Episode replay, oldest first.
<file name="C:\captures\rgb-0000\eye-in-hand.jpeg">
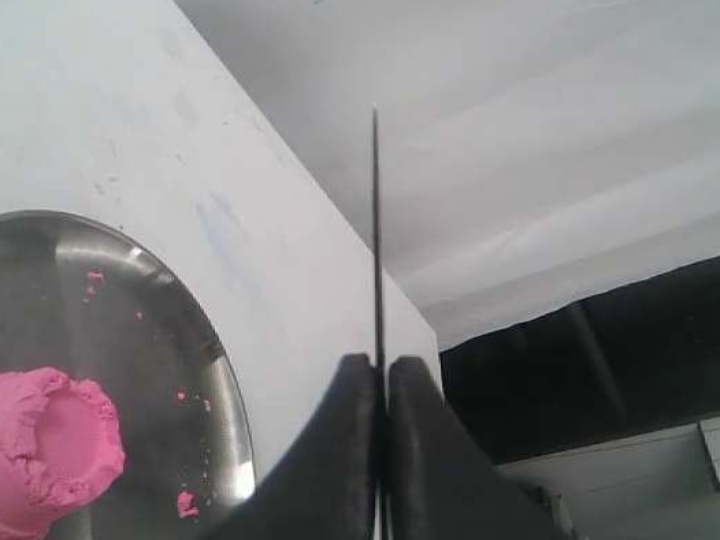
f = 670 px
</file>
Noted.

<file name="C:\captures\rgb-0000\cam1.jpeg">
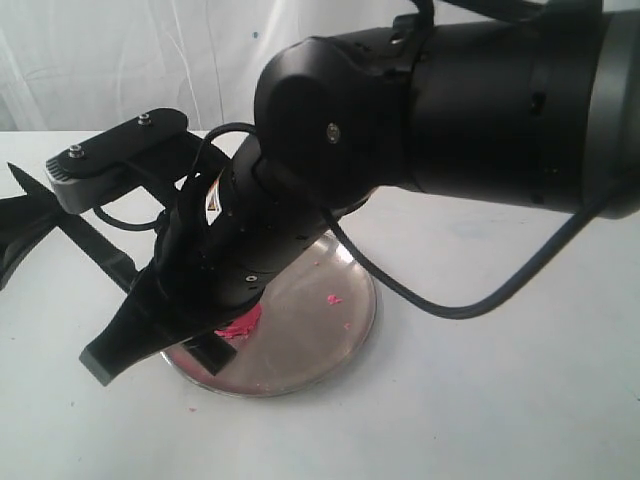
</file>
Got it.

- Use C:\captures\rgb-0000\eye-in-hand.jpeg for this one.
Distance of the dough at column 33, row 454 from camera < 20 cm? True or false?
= false
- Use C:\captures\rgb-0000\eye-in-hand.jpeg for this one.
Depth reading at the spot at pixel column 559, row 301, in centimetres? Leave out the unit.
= 108.3
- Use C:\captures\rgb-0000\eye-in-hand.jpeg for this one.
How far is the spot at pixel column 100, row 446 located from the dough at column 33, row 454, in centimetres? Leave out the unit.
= 3.6
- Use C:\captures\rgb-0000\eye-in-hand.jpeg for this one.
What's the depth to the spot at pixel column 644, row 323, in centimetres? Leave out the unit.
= 222.1
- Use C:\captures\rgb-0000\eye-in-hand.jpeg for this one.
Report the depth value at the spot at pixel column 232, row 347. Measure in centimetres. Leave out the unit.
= 50.7
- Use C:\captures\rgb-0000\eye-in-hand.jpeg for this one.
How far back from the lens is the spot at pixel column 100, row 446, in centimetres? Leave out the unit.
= 31.4
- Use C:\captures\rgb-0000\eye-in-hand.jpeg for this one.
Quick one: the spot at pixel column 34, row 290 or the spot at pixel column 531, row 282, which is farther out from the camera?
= spot at pixel column 531, row 282
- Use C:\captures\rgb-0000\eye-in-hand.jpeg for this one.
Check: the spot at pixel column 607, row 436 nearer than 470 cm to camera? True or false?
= true
